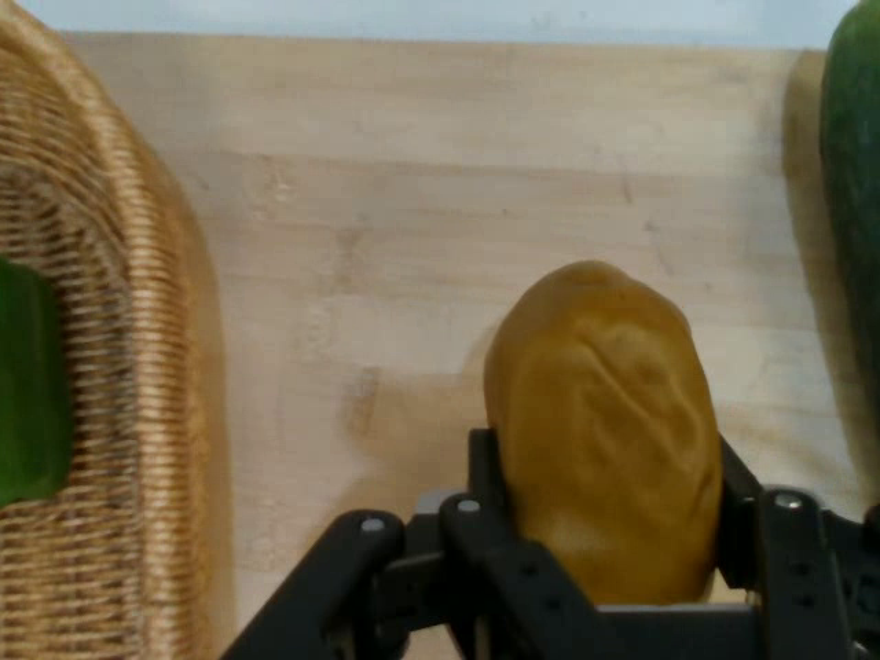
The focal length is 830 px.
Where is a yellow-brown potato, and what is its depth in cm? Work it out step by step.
Position in the image: (605, 428)
Edge pixels: (502, 465), (714, 412)
Span in pixels = sqrt((714 - 502)^2 + (465 - 412)^2) = 219 px
Actual span ≈ 4.0 cm
Depth = focal length * actual span / span in pixels = 830 * 4.0 / 219 = 15.2 cm
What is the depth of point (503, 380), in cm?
16.6
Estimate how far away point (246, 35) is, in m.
0.314
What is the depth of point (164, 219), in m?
0.229
